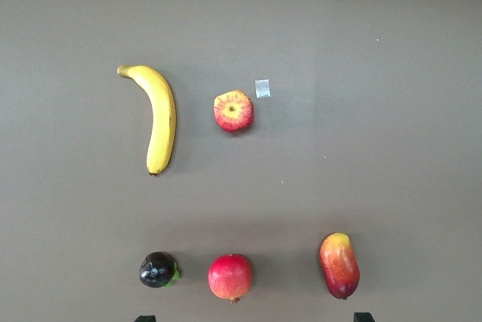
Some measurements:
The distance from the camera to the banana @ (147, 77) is 55.1 centimeters.
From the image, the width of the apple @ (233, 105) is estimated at 6.4 centimeters.
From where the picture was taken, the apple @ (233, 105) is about 53.4 centimeters away.
